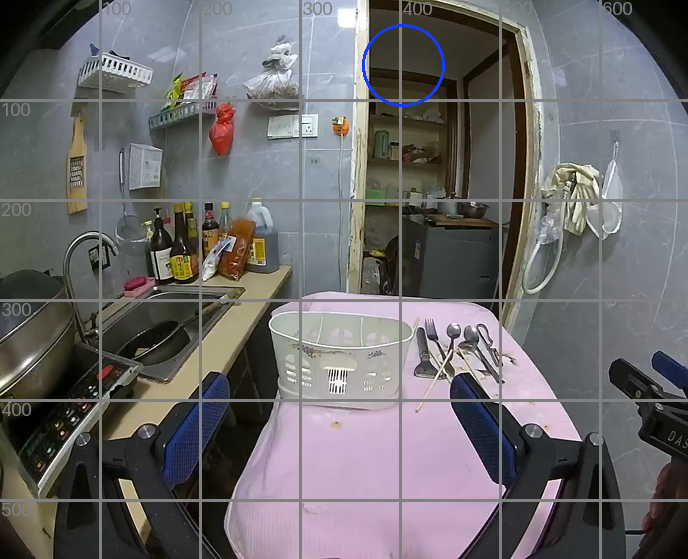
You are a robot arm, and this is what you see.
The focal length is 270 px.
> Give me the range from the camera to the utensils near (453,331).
22.3 inches
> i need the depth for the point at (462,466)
10.3 inches
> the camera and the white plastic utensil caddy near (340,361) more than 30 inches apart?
no
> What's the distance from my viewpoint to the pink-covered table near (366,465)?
10.9 inches
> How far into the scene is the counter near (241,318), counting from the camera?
23.2 inches
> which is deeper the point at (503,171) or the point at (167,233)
the point at (503,171)
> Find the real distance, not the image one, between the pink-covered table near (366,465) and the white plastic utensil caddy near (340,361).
5.4 inches
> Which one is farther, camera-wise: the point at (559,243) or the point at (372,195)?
the point at (372,195)
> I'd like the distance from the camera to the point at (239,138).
30.1 inches
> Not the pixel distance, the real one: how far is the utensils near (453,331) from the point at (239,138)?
36.0 inches
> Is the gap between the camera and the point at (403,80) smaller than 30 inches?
no
